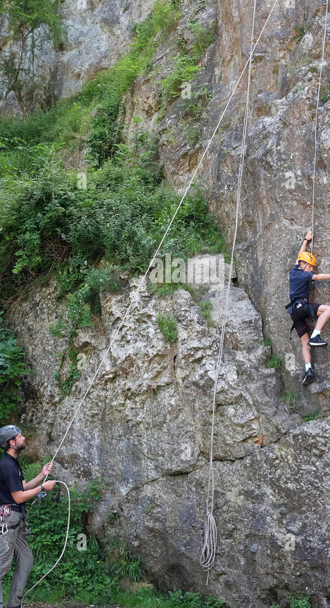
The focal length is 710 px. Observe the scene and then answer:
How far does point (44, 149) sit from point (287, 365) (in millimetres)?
8573

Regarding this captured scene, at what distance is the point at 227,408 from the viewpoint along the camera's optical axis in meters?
9.92

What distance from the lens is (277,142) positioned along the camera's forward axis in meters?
11.1

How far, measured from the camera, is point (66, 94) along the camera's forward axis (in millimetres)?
23788

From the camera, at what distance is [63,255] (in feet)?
42.7

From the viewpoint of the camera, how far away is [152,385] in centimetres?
1061

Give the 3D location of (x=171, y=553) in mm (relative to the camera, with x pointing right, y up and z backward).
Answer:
(88, -3458, -9829)

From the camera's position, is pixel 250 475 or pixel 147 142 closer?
pixel 250 475

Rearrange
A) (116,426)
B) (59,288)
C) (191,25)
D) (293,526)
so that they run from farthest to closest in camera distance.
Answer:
(191,25) > (59,288) > (116,426) > (293,526)

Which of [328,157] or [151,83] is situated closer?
[328,157]

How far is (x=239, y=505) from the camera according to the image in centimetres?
946

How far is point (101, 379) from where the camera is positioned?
11.2m

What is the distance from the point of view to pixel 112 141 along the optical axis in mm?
16313

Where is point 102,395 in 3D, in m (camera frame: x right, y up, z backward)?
(-0.97, -1.43, -11.11)

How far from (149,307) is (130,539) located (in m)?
3.46

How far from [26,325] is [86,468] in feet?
10.6

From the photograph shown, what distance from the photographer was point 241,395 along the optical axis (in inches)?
391

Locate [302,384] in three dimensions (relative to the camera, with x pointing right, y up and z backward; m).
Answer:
(1.91, -1.12, -9.80)

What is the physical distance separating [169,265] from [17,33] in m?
16.3

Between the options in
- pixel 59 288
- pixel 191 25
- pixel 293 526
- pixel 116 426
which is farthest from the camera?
pixel 191 25

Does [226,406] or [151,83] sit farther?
[151,83]

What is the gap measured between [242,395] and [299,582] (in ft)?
8.34

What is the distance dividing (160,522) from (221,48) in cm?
915
